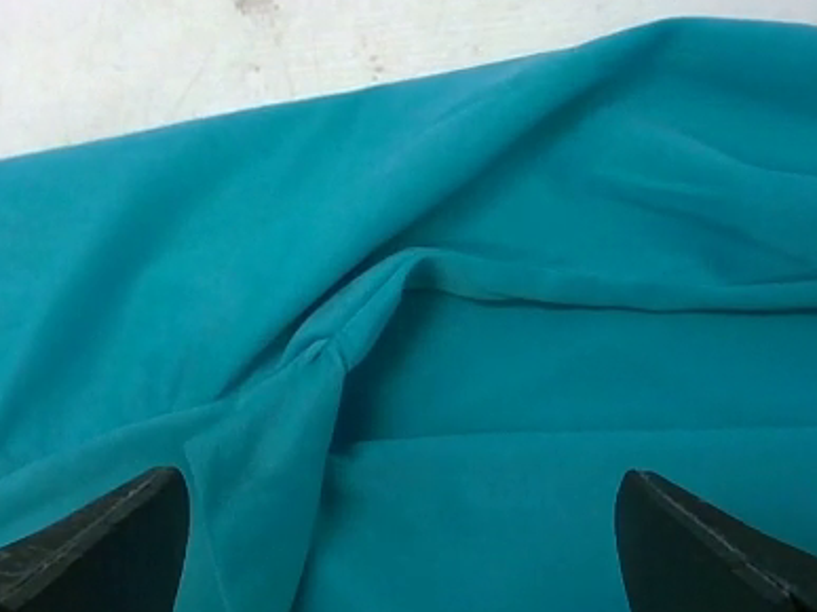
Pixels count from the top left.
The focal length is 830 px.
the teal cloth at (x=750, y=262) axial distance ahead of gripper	0.098 metres
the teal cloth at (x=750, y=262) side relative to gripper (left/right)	Right
